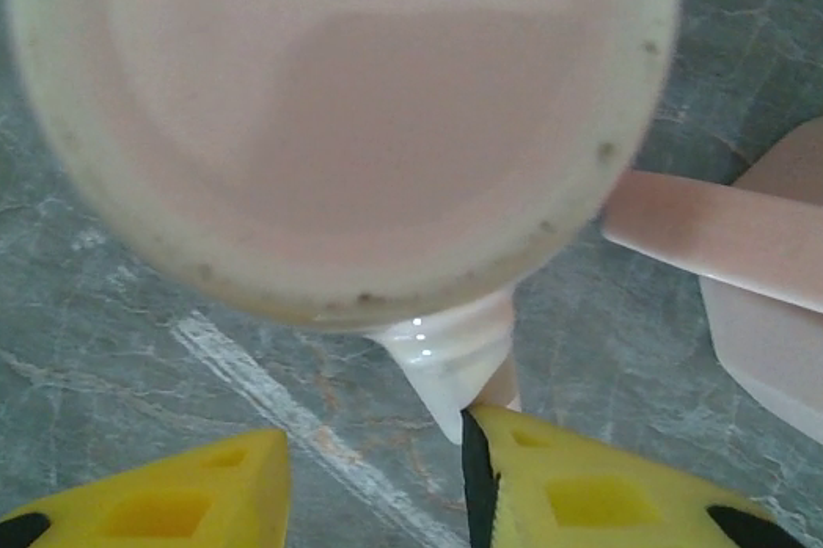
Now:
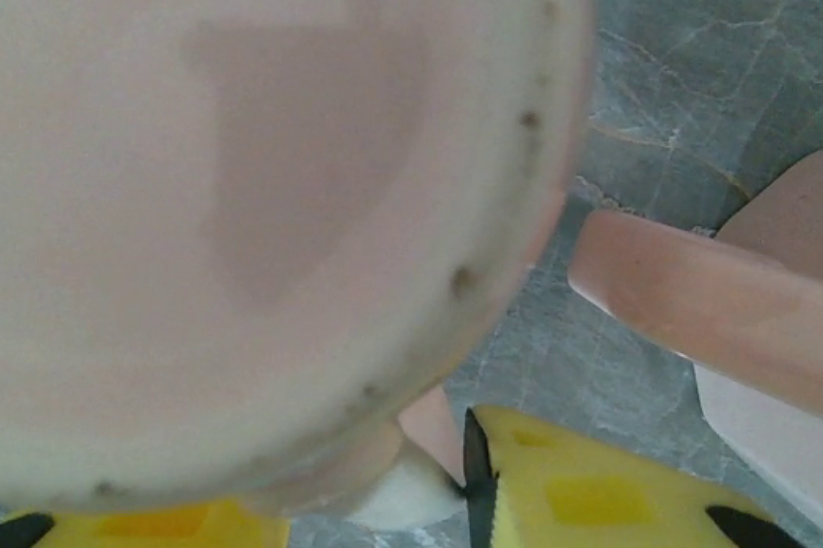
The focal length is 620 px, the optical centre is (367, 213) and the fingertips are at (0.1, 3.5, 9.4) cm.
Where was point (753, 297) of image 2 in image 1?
[773, 222]
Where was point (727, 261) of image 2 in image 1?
[749, 198]
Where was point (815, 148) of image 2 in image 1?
[805, 118]
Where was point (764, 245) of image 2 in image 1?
[773, 192]
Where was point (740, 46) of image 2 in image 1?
[738, 32]
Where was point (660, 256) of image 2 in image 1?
[689, 199]
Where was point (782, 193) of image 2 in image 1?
[779, 158]
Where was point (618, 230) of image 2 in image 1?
[649, 182]
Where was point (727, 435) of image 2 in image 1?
[740, 373]
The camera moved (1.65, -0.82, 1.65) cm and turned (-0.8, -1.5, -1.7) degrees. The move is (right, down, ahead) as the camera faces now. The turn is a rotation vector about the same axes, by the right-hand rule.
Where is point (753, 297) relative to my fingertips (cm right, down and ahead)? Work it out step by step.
In image 1: (773, 222)
Lens distortion: small
Corrected for the turn = (773, 222) rotated by (0.8, 1.5, 1.7) degrees = (796, 226)
Disparity in y = 226 − 297 = -71 px
Pixels from centre = 226 − 213 = 13 px
Depth = (focal length × move down − pixels from centre × move ahead) ÷ disparity = (620 × (-0.82) − 13 × 1.65) ÷ (-71) = (-508.4 − 21.45) ÷ (-71) = -529.85 ÷ (-71) = 7.5 cm
Right of the camera = (x − centre x) × depth ÷ focal length = (753 − 367) × 7.5 ÷ 620 = 4.7 cm
Down from the camera = (y − centre y) × depth ÷ focal length = (297 − 213) × 7.5 ÷ 620 = 1.0 cm
From the fingertips = (right, down, depth) − fingertips = (4.7, 1.0, 7.5) − (0.1, 3.5, 9.4) = (4.6, -2.5, -1.9) cm
Between the fingers? no
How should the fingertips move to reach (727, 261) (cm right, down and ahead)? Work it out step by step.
In image 1: (749, 198)
Lens distortion: small
Corrected for the turn = (749, 198) rotated by (0.8, 1.5, 1.7) degrees = (772, 201)
Disparity in y = 201 − 261 = -60 px
Pixels from centre = 201 − 213 = -12 px
Depth = (focal length × move down − pixels from centre × move ahead) ÷ disparity = (620 × (-0.82) − (-12) × 1.65) ÷ (-60) = (-508.4 − (-19.8)) ÷ (-60) = -488.6 ÷ (-60) = 8.1 cm
Right of the camera = (x − centre x) × depth ÷ focal length = (727 − 367) × 8.1 ÷ 620 = 4.7 cm
Down from the camera = (y − centre y) × depth ÷ focal length = (261 − 213) × 8.1 ÷ 620 = 0.6 cm
From the fingertips = (right, down, depth) − fingertips = (4.7, 0.6, 8.1) − (0.1, 3.5, 9.4) = (4.6, -2.9, -1.3) cm
Between the fingers? no
